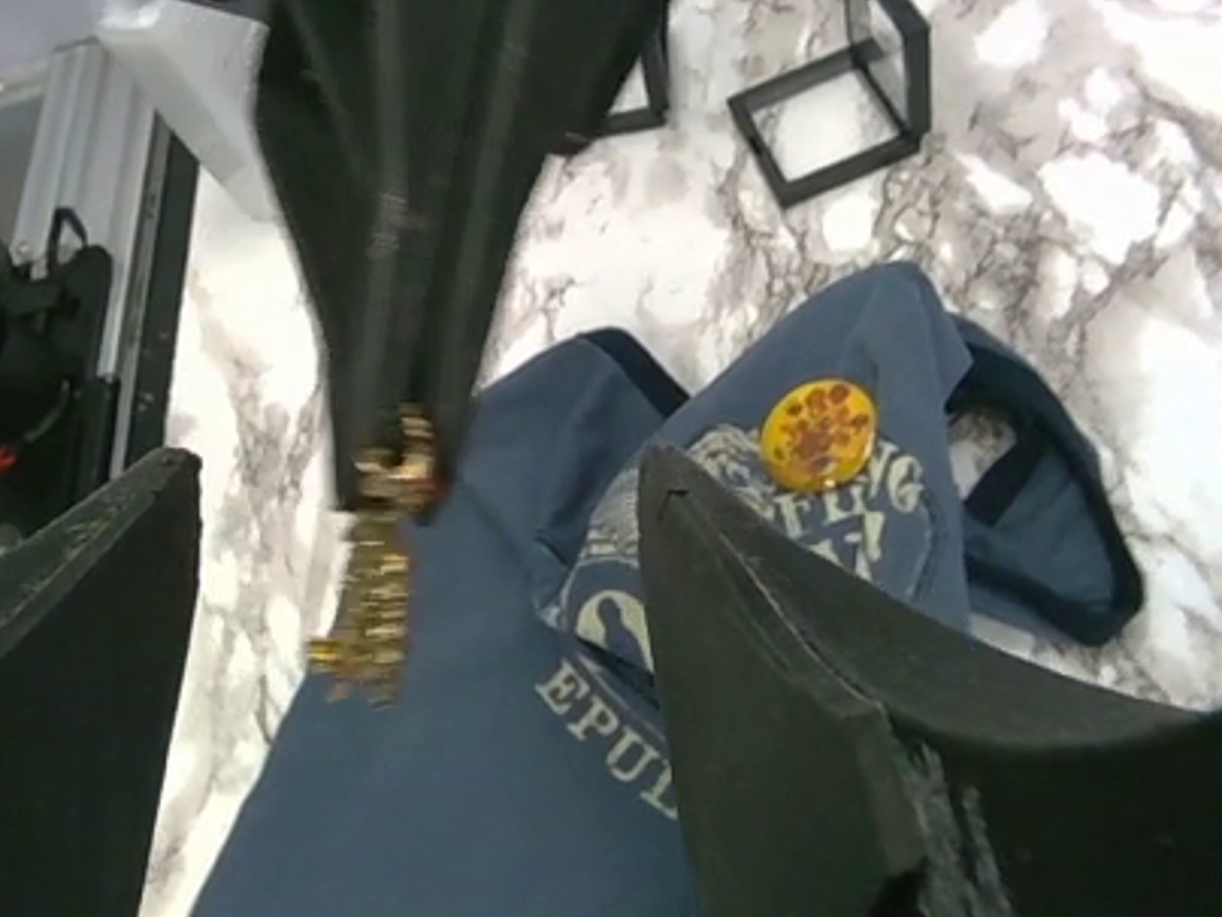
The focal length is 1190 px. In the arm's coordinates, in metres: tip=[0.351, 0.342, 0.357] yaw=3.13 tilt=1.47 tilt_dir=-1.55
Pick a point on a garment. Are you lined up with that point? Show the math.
Garment: pixel (452, 864)
Where the gripper would land if lowered straight down: (416, 475)
Error right in the image ≈ -0.108 m, after correcting for the viewing angle (in raw pixels, the point is right of the landing spot)
Error up in the image ≈ 0.015 m, after correcting for the viewing angle (in raw pixels, the point is below the landing spot)
Image right, in the arm's axes = (cos(yaw), sin(yaw)) = (cos(3.13), sin(3.13)) = (-1.000, 0.012)
Image up, in the arm's axes = (-sin(yaw), cos(yaw)) = (-0.012, -1.000)
Move = error right × image right + error up × image up = -0.108 × (-1.000, 0.012) + 0.015 × (-0.012, -1.000) = (0.108, -0.016) m
New position = tip + move = (0.351, 0.342) + (0.108, -0.016) = (0.459, 0.326) m
Length of the move = √(0.108² + (-0.016)²) = 0.109 m
Lined up (within 0.02 m)? 0.109 ≥ 0.02, so no
